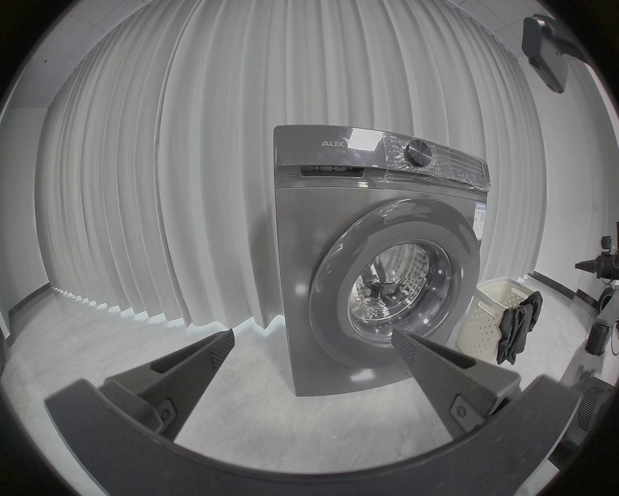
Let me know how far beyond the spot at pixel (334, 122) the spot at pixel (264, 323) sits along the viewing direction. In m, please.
Just about 0.227 m.
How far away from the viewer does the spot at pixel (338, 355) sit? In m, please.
It's 0.406 m away.
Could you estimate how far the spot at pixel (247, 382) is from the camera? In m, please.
It's 0.572 m away.
